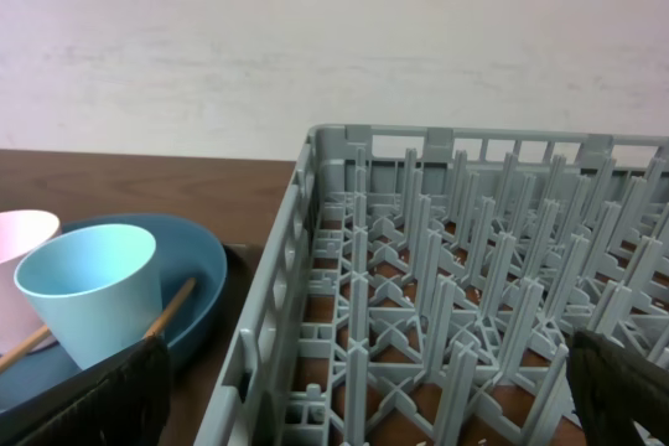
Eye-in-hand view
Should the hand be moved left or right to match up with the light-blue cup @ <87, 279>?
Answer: Left.
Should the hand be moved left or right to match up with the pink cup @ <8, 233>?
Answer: Left.
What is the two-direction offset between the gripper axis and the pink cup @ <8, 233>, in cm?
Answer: It's 26.1 centimeters left and 5.9 centimeters down.
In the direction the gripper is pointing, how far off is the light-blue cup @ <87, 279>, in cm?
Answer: Approximately 16.6 centimeters.
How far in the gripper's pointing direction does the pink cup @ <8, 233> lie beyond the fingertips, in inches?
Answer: 7.4 inches in the pointing direction.
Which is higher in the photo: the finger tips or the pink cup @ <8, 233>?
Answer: In the photo, the pink cup @ <8, 233> appears higher than the finger tips.
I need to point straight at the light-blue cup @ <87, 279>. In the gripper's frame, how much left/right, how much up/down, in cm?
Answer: Move 19.4 centimeters left and 8.3 centimeters down.
